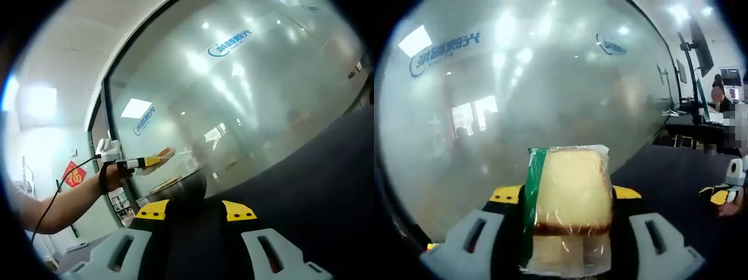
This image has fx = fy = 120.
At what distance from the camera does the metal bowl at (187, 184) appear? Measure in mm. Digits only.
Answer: 337
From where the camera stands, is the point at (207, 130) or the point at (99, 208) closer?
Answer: point at (207, 130)
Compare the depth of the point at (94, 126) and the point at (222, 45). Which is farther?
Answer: point at (94, 126)
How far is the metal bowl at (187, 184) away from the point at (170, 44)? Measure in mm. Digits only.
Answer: 768
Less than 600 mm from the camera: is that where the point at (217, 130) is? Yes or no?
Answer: Yes.
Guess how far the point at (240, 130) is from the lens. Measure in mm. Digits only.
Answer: 442
